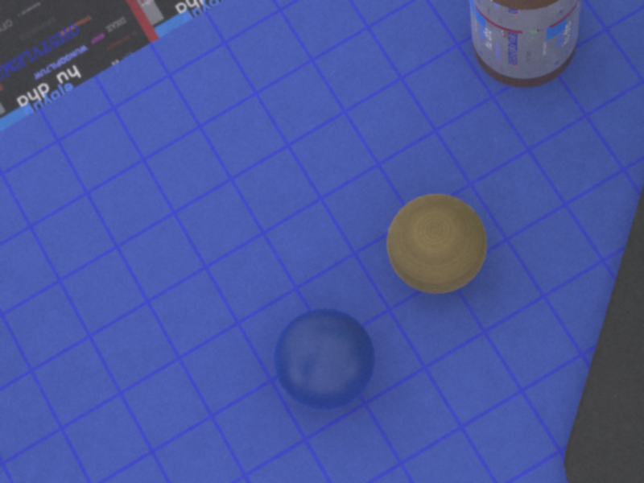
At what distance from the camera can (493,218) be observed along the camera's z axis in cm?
87.4

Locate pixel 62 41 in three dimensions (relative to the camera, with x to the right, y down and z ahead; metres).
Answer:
(-0.301, -0.232, 1.726)

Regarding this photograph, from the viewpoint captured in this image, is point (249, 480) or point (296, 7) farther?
point (296, 7)

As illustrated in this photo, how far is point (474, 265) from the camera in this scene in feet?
2.716

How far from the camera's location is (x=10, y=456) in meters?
0.871

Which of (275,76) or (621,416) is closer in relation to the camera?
(621,416)

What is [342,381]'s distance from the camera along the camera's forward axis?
0.810 metres

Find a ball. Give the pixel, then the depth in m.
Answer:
(324,359), 0.806 m

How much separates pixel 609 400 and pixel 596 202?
0.119 meters

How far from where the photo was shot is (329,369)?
31.75 inches

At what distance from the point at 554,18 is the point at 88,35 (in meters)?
1.009

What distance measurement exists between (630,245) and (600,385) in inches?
3.26

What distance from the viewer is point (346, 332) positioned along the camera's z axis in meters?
0.814

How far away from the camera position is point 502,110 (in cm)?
89.1

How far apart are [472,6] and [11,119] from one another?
0.979m

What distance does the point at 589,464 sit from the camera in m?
0.819

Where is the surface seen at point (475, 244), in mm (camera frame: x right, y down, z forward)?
(85, 2, 824)

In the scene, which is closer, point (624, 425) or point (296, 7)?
point (624, 425)
